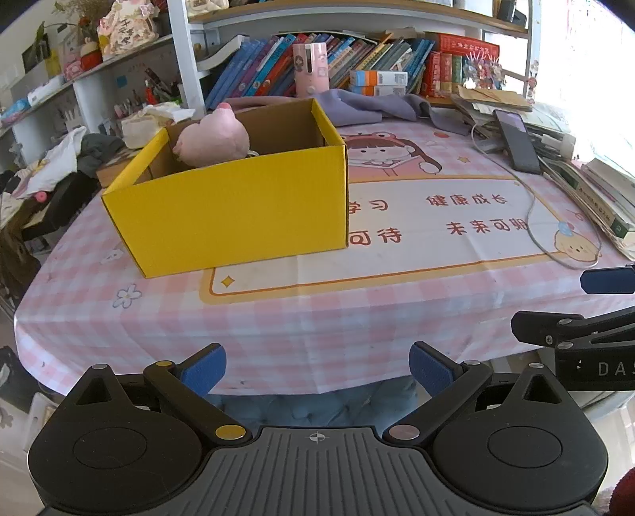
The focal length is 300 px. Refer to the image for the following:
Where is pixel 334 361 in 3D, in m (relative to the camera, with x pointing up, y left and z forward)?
(-0.098, -0.017, 0.321)

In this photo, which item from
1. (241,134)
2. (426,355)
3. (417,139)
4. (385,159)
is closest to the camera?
(426,355)

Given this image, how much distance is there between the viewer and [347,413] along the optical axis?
0.82 metres

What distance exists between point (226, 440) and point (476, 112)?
712 mm

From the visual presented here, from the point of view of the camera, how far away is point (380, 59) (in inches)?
24.74

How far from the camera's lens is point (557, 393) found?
0.06 metres

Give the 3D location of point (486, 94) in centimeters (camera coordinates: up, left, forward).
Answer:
(43.4, -40.5, 53.7)

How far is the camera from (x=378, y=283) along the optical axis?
0.917ft

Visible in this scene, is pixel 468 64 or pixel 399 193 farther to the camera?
pixel 468 64

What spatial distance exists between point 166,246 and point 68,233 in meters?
0.34

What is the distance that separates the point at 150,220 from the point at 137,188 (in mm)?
37

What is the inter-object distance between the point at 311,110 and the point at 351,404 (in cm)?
78.5

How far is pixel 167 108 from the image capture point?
1.644ft

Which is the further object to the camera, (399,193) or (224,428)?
(399,193)

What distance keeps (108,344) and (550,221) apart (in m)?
0.63

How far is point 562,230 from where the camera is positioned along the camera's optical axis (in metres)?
0.33

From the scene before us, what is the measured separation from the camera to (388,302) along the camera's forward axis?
0.26m

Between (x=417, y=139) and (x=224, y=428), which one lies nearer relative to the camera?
(x=224, y=428)

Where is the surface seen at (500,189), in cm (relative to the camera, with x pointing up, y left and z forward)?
(13.7, -29.2, 40.1)

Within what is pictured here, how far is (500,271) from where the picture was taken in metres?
0.28

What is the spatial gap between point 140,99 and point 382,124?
0.81 m

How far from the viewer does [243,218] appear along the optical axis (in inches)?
10.58

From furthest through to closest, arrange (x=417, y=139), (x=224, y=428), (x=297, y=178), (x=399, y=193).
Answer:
(x=417, y=139)
(x=399, y=193)
(x=297, y=178)
(x=224, y=428)
